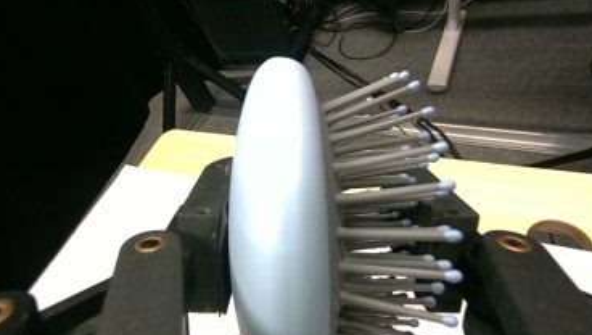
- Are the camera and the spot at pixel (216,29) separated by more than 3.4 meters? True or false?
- false
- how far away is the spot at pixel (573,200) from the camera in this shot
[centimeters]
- around 34.5 centimeters
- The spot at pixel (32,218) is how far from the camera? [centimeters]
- around 105.2 centimeters
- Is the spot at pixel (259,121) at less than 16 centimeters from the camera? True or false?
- true
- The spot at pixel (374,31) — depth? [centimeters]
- around 168.6 centimeters
